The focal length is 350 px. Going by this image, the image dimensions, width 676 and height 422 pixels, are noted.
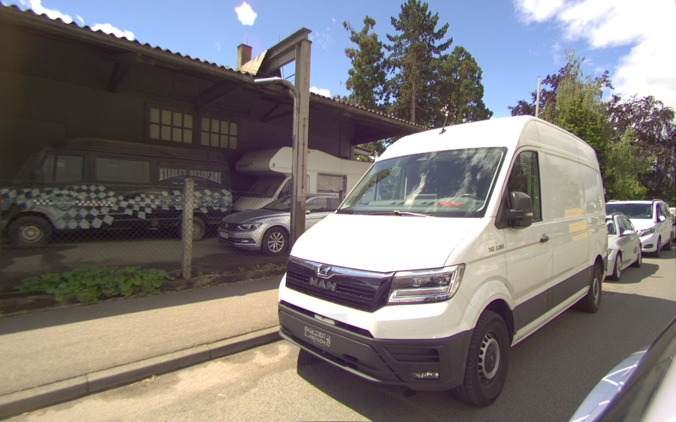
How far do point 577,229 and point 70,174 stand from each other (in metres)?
9.48

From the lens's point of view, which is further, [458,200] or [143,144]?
[143,144]

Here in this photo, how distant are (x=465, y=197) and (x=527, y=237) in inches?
27.7

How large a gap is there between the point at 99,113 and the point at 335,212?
9408 millimetres

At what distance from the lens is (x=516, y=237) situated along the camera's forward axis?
10.0 ft

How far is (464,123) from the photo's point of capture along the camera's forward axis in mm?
4018

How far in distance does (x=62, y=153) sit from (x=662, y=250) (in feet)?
61.3

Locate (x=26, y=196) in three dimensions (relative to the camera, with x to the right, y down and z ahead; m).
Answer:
(-6.33, -0.20, 7.20)

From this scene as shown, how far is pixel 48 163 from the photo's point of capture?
746 centimetres

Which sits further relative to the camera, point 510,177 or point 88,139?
point 88,139

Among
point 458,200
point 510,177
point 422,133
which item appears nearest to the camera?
point 458,200

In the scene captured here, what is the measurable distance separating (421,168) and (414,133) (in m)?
0.58

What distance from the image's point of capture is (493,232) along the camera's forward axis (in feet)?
9.15

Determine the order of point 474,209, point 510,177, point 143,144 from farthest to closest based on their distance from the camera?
point 143,144, point 510,177, point 474,209

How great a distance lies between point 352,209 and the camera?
12.5 ft

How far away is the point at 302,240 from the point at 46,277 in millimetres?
3947

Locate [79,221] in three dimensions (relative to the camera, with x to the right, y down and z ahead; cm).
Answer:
(-567, 31, 779)

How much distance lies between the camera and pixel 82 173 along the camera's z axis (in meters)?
7.87

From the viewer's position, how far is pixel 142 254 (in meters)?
7.33

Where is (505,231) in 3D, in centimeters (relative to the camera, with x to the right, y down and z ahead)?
(144, 20, 292)

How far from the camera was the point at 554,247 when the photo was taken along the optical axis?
3.69 metres

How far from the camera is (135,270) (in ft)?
19.3
